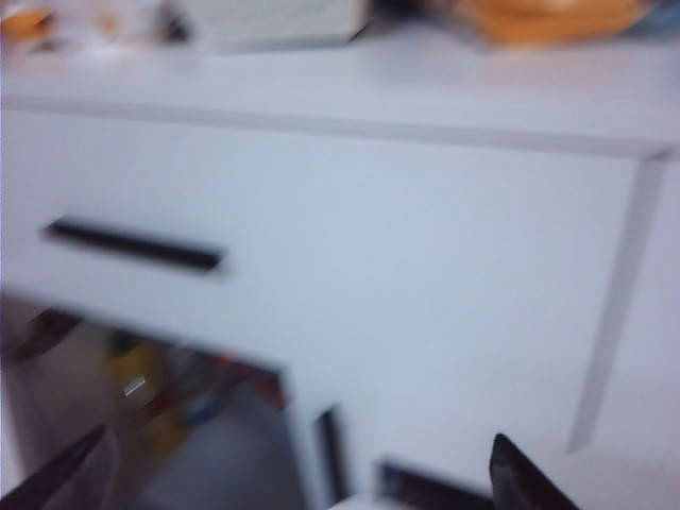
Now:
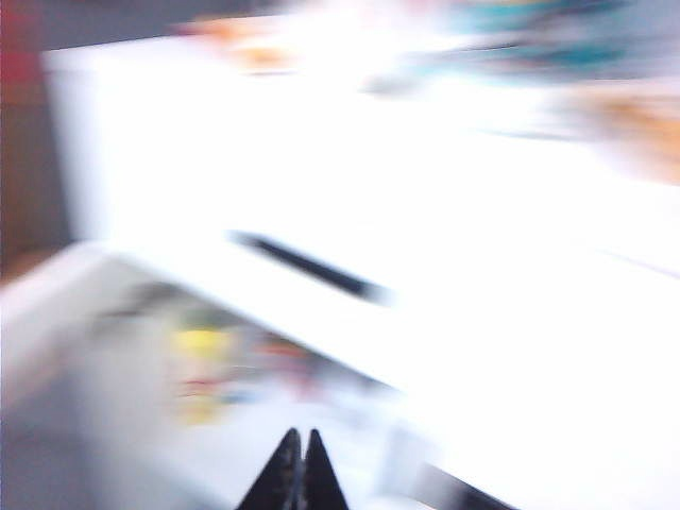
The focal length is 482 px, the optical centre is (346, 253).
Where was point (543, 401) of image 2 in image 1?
[398, 344]
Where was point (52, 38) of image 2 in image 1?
out of view
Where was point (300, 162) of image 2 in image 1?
[62, 125]
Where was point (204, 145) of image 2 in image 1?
out of view
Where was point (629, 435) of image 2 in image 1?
[496, 361]
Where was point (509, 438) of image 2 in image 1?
[386, 398]
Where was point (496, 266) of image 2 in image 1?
[289, 192]
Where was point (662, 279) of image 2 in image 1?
[451, 153]
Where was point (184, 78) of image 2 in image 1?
out of view
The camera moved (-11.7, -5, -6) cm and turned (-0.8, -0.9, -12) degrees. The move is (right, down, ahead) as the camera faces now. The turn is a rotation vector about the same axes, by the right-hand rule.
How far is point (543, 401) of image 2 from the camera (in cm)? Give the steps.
In image 1: (398, 344)
Lens distortion: small
Corrected for the turn = (398, 344) rotated by (0.8, 0.9, 12) degrees = (386, 347)
Disparity in x = 386 − 543 = -157 px
Pixels from centre = 386 − 346 = 40 px
Depth = (focal length × move right − pixels from centre × move ahead) ÷ disparity = (482 × (-11.7) − 40 × (-6)) ÷ (-157) = (-5639.4 − (-240)) ÷ (-157) = -5399.4 ÷ (-157) = 34.4 cm
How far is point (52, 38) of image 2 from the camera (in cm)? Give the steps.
In image 1: out of view, so can't triangulate
Estimated depth ≈ 94.8 cm
